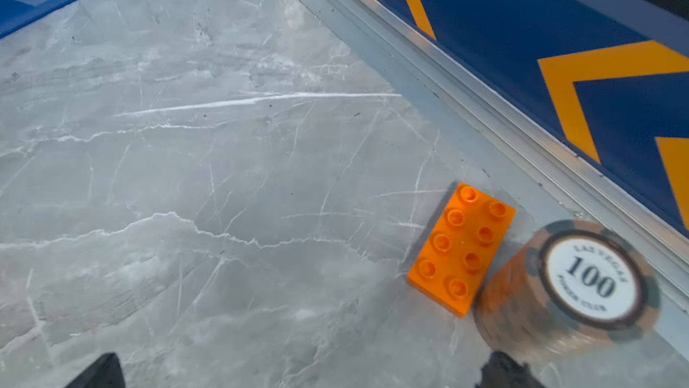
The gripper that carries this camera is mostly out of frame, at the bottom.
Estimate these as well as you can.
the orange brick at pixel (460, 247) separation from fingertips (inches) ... 5.3
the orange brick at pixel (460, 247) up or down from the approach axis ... down
